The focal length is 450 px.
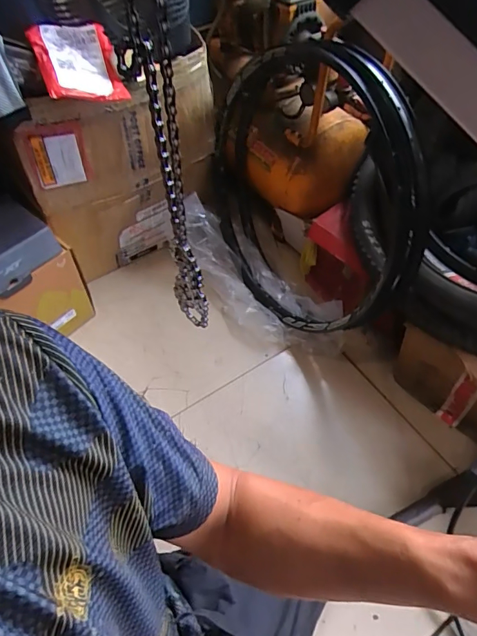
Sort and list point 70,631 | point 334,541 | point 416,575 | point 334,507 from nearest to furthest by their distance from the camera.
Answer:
point 70,631
point 416,575
point 334,541
point 334,507

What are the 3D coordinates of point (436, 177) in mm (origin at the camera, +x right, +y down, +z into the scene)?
(456, -324, 1025)

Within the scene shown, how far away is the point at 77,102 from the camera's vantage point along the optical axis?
80.8cm

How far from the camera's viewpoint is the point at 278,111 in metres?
1.058

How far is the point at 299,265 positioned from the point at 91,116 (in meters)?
0.625

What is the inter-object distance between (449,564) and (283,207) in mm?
978

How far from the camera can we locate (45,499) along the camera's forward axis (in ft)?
0.781

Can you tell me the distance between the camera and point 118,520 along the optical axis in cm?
29.2

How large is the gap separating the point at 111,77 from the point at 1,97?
0.189 metres

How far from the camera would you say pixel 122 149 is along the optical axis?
0.930 meters

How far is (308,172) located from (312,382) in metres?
0.499

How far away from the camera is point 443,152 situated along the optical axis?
1.093 metres

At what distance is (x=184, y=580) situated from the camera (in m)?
0.550

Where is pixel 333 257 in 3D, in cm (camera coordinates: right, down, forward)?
(23.6, -14.9, 110.3)

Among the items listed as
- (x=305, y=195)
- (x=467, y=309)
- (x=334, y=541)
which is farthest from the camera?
(x=305, y=195)

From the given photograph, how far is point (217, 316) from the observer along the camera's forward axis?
114.6 centimetres

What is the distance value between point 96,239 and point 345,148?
0.628m

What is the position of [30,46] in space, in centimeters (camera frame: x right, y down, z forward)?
(-35.0, -45.7, 74.9)

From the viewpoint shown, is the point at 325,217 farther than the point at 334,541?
Yes

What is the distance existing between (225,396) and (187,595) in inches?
19.27

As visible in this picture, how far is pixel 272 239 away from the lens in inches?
50.85

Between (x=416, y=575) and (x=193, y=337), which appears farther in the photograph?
(x=193, y=337)

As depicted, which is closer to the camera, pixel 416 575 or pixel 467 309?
pixel 416 575
